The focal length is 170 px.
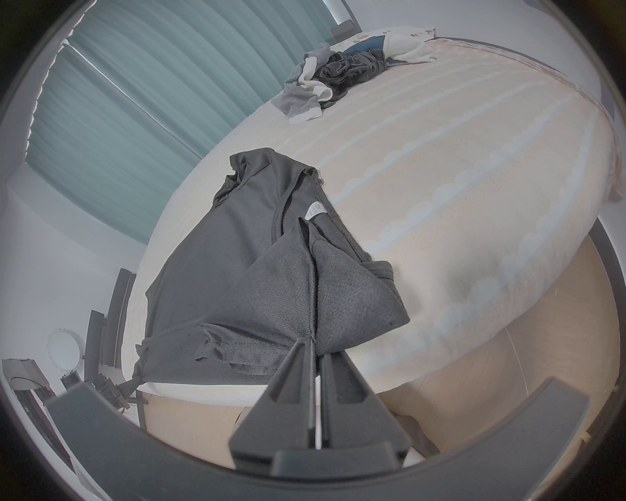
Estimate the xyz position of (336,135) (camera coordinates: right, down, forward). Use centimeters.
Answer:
(3.8, -18.5, 24.1)

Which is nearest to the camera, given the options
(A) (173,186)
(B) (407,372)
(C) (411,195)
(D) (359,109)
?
(B) (407,372)

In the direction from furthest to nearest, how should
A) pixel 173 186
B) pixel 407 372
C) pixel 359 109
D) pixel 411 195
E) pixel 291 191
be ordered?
pixel 173 186, pixel 359 109, pixel 291 191, pixel 411 195, pixel 407 372

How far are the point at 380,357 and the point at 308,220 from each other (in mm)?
135

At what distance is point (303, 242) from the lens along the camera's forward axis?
0.142 m

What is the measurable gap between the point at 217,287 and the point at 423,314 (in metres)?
0.235

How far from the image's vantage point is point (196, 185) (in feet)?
2.165

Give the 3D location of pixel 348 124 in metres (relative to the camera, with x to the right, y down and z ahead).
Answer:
(0.060, -0.212, 0.242)

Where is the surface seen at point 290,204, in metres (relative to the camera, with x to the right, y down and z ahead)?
(-0.028, -0.058, 0.207)

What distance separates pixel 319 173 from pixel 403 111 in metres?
0.171

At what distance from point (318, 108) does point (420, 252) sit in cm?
37.8

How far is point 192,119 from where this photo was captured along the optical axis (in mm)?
1026

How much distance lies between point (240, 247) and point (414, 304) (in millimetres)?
209

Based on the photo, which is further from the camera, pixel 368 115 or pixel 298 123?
pixel 298 123

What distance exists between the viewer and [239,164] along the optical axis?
1.135 feet

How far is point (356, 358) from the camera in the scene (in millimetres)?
105

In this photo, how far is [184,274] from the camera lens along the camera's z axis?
28.3 cm

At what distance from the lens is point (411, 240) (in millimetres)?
119

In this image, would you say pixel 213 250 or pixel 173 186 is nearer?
pixel 213 250

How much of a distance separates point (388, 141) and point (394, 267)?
6.45 inches

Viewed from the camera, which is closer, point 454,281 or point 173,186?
point 454,281

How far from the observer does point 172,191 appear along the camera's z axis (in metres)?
1.463

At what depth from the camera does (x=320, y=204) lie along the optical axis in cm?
17.7
